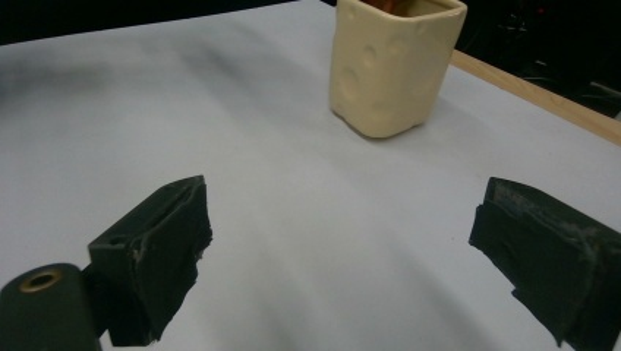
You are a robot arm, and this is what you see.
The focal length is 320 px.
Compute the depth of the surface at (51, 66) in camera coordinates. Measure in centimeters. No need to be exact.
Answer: 38 cm or so.
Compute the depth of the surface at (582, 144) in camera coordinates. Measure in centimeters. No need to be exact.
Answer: 31 cm or so.
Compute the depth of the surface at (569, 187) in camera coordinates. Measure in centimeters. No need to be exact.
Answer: 26 cm or so.
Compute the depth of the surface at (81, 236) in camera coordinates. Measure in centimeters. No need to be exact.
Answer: 21 cm or so.
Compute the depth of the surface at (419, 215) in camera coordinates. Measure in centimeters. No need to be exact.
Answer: 24 cm or so.
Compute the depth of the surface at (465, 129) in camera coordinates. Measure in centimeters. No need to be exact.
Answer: 32 cm or so.
